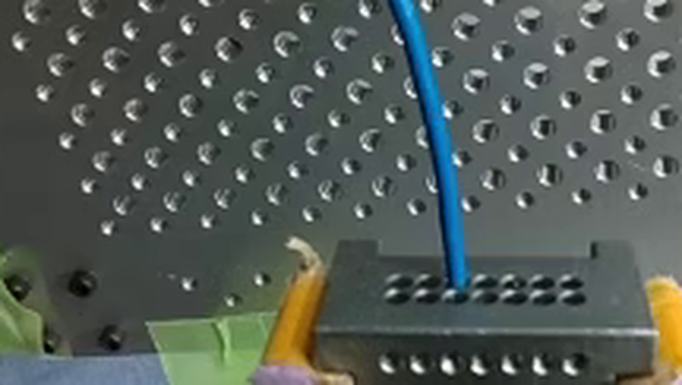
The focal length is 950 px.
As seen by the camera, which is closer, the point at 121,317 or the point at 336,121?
the point at 336,121

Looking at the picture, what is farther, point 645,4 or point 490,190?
point 490,190

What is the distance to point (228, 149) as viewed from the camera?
1.143ft

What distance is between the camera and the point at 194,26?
32.3cm

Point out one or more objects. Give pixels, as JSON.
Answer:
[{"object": "blue cable", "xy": [408, 29]}, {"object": "black connector", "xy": [481, 304]}]

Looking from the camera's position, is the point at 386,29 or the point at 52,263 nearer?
the point at 386,29

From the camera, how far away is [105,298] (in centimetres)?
40.7

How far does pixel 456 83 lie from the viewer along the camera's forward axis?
31.3 centimetres

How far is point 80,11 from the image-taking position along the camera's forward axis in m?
0.33

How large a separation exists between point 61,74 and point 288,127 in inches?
3.11

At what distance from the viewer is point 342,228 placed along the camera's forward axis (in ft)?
1.18

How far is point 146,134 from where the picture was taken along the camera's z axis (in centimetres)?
35.1

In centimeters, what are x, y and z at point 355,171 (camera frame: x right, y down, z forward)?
(0.5, -0.7, 34.4)

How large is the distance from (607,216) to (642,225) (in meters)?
0.01

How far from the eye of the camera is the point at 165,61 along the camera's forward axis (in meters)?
0.33

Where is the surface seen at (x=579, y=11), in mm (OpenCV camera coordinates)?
(74, -57, 288)

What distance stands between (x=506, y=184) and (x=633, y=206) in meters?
0.05

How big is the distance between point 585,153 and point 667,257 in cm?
5.6
